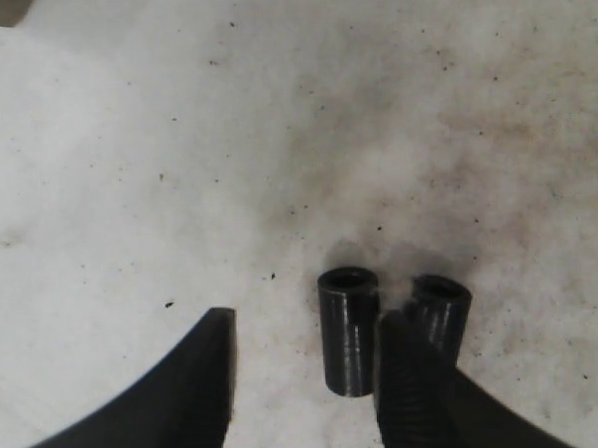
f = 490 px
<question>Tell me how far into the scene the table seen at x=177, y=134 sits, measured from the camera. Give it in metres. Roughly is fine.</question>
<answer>0.14 m</answer>
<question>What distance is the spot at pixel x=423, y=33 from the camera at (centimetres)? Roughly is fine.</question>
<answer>13 cm</answer>
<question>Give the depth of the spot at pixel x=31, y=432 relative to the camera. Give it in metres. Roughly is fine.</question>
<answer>0.18 m</answer>
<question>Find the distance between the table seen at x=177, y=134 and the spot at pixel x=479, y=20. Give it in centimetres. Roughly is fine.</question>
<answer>9 cm</answer>
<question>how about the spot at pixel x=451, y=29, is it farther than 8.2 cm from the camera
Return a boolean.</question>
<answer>true</answer>
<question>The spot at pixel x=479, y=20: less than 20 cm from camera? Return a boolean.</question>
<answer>true</answer>
